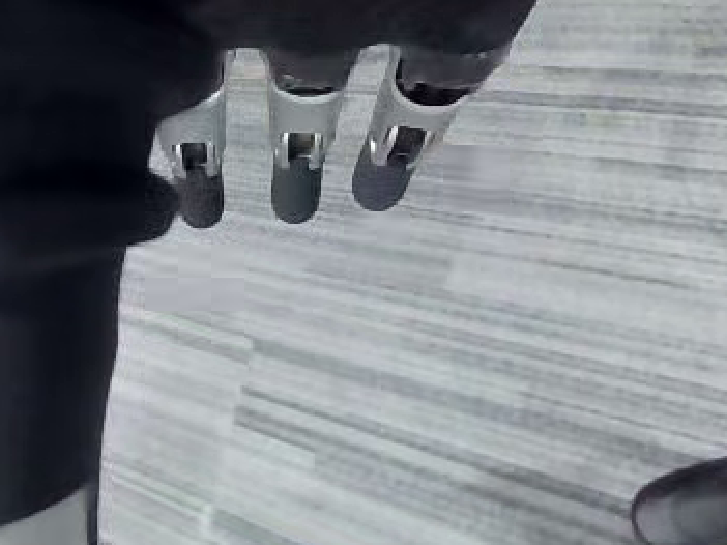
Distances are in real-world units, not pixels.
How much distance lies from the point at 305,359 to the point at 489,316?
188mm

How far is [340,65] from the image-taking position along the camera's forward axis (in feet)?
0.381

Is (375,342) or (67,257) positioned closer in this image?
(67,257)

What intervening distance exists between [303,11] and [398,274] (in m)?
0.568

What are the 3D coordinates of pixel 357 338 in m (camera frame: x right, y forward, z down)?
(-0.007, 0.651, 0.068)

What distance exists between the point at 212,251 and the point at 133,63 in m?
0.689

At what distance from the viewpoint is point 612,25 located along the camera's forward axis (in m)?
0.631

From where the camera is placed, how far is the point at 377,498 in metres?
0.617

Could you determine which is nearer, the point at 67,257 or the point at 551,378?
the point at 67,257

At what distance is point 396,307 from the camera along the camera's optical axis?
0.644m

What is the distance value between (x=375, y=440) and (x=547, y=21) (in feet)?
1.387

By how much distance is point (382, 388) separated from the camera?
635 mm

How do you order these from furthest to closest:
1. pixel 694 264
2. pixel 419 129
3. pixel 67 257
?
1. pixel 694 264
2. pixel 419 129
3. pixel 67 257

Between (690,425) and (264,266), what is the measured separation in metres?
0.416

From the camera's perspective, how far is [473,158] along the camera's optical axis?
64.5 cm

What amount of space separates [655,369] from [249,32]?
56.2cm

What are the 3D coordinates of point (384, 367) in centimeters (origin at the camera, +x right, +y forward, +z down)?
(2.0, 63.8, 9.6)

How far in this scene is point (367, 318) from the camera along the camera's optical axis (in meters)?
0.651

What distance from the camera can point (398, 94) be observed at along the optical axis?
0.138 metres

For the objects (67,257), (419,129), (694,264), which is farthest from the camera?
(694,264)

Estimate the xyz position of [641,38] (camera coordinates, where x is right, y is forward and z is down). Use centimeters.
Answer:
(23.0, 62.2, -19.8)

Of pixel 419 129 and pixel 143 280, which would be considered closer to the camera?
pixel 419 129

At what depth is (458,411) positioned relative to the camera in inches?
24.04
